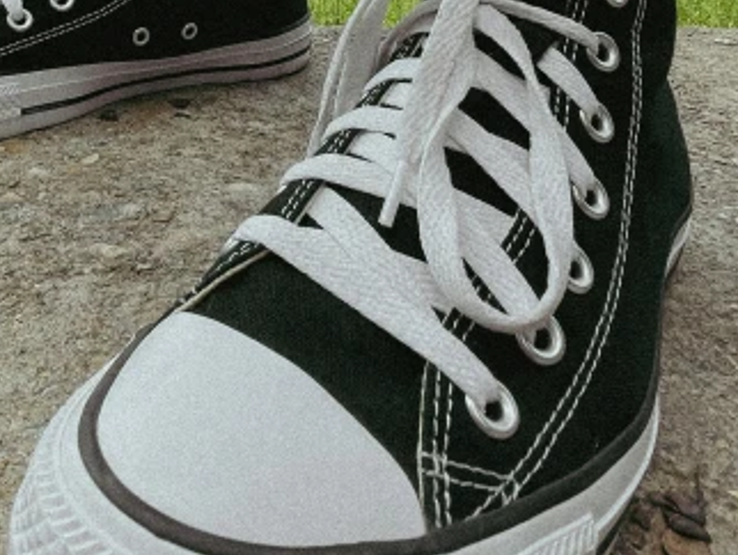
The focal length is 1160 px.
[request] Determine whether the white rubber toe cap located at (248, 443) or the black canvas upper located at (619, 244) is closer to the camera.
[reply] the white rubber toe cap
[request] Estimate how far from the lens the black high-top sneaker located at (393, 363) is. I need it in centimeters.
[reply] 24.1 centimeters
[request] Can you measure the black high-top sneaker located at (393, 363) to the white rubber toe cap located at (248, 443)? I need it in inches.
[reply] 1.5 inches
